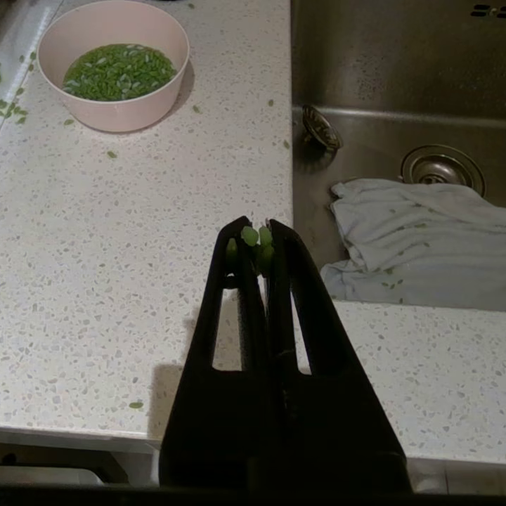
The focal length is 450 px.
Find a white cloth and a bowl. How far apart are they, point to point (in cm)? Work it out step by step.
White cloth: at (447, 251), depth: about 57.4 cm
Bowl: at (112, 22), depth: about 39.2 cm
Gap across the image: about 43.5 cm
Depth gap = 57.4 - 39.2 = 18.2 cm
Total distance = sqrt(gap across the image^2 + depth gap^2) = sqrt(43.5^2 + 18.2^2) = 47.2 cm
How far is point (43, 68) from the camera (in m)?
0.36
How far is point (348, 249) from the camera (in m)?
0.58
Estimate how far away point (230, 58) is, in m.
0.42
